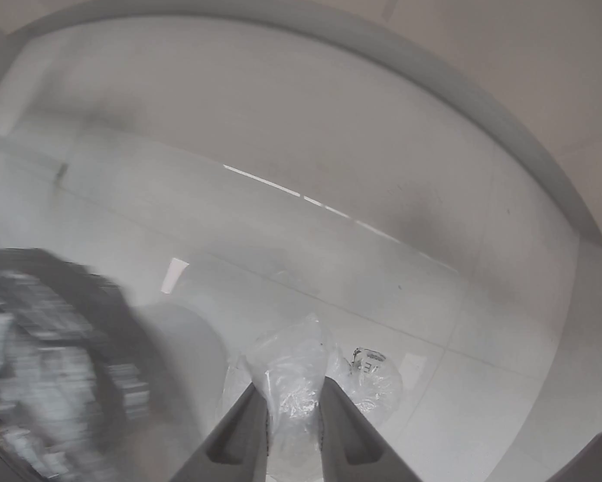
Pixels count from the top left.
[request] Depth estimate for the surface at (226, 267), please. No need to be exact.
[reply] about 31 cm
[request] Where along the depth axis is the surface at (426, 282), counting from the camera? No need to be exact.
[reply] about 33 cm
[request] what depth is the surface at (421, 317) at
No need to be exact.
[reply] about 33 cm
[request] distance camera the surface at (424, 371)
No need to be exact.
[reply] about 33 cm
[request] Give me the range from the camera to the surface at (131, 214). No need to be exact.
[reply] about 30 cm
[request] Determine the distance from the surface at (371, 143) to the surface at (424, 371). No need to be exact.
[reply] about 39 cm
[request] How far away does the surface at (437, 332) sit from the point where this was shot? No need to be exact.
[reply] about 33 cm
